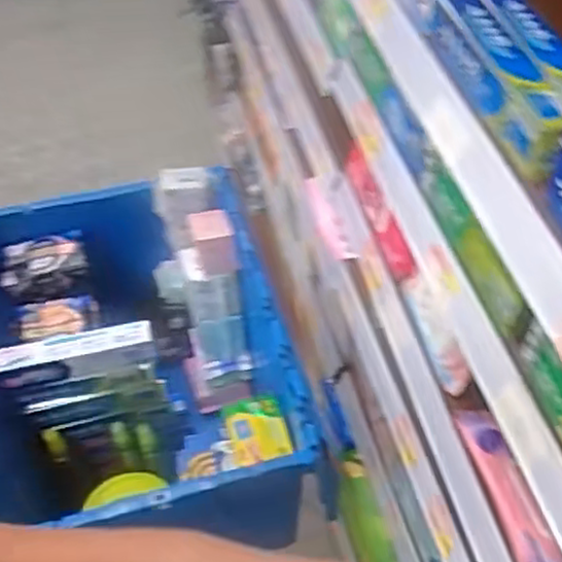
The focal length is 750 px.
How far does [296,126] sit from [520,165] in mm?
1038

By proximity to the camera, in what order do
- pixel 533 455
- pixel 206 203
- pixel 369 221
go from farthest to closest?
pixel 206 203
pixel 369 221
pixel 533 455

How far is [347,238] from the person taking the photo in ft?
4.129

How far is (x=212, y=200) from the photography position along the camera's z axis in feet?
4.293

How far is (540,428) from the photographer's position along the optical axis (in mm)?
567

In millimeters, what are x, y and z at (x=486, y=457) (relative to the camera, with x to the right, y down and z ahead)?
(207, 179, 725)

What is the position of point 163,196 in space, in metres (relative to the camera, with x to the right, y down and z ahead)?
(-0.196, -0.141, 1.328)

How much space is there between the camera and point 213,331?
136.6cm

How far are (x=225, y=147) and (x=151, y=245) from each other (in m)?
1.179

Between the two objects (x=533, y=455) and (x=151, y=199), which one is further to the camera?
(x=151, y=199)

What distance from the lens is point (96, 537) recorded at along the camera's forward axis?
1.423 feet

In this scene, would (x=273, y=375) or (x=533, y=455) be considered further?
(x=273, y=375)

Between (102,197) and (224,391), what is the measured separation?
410 mm

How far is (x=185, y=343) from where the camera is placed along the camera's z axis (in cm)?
150.7

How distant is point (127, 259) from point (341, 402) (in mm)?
491

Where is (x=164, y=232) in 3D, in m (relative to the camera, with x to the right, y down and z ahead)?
(-0.212, -0.087, 1.441)

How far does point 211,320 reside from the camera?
1349mm

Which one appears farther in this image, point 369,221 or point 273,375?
point 273,375

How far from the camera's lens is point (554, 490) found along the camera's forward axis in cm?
55.0

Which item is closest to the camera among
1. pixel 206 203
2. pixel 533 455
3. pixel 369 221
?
pixel 533 455

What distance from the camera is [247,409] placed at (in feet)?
3.612

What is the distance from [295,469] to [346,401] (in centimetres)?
49.9

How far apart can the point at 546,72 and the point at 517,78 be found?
2.5cm
